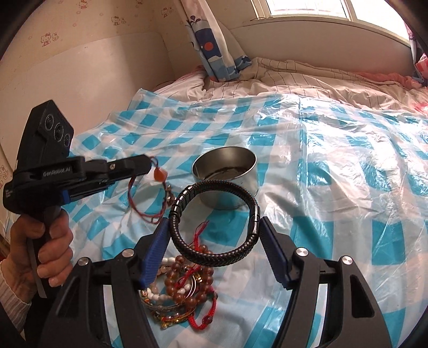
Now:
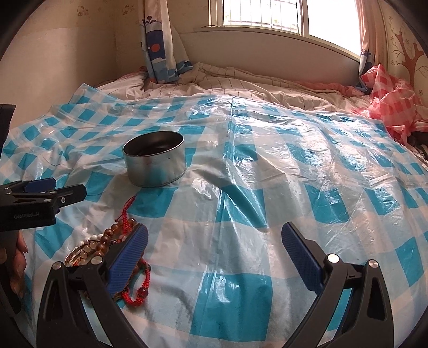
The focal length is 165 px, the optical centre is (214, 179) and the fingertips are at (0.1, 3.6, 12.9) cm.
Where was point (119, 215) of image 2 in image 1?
[190, 240]
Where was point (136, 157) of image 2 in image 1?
[207, 180]
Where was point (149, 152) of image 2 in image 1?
[221, 176]
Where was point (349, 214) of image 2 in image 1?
[406, 254]
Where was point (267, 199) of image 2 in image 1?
[337, 235]
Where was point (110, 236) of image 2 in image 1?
[181, 263]
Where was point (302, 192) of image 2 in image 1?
[369, 230]
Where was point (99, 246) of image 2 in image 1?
[170, 273]
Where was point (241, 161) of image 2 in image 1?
[314, 184]
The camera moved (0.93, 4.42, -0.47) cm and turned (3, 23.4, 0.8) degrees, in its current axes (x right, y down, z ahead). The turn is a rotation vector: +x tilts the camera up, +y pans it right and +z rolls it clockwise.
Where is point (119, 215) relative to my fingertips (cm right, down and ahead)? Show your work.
Same point in image 1: (190, 240)
Lens distortion: noticeable, but triangulation still works here
Corrected for the turn = (190, 240) rotated by (-3, -23.4, -0.8) degrees = (112, 262)
Disparity in y = 262 - 215 = 47 px
Pixels from centre = 262 - 179 = 83 px
Depth = (focal length * move down - pixels from centre * move ahead) / disparity = (165 * 4.42 - 83 * (-0.47)) / 47 = (729.3 - (-39.01)) / 47 = 768.31 / 47 = 16.3 cm
Right of the camera ≈ -10.9 cm
Down from the camera ≈ 4.0 cm
From the fingertips = (right, down, depth) - fingertips = (-10.9, 4.0, 16.3) - (0.1, 3.6, 12.9) = (-11.0, 0.4, 3.4) cm
Would closing now pinch that exact spot? no
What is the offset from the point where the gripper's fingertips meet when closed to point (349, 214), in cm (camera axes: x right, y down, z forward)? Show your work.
Same point in image 1: (406, 254)
Lens distortion: too large to triangulate
Depth ≈ 14.1 cm
Right of the camera ≈ 15.6 cm
Down from the camera ≈ 4.0 cm
From the fingertips = (right, down, depth) - fingertips = (15.6, 4.0, 14.1) - (0.1, 3.6, 12.9) = (15.5, 0.4, 1.2) cm
Would closing now pinch that exact spot? no
